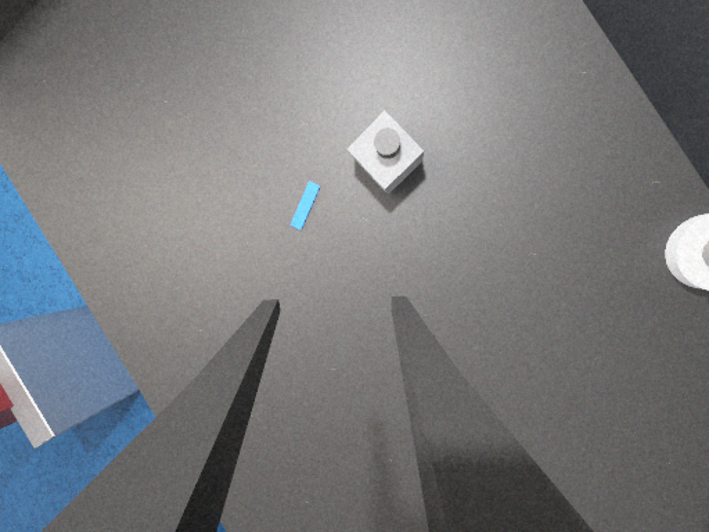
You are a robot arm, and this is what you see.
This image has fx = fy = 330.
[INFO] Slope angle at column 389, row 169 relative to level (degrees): 1 deg
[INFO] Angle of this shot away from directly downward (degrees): 11 deg
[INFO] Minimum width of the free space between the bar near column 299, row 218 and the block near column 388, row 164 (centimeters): 6 cm
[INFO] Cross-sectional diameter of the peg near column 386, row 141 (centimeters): 3 cm
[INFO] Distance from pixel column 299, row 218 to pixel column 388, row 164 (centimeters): 15 cm
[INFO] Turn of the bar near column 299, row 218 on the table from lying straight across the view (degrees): 65 deg
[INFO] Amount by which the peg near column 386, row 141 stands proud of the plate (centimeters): 2 cm
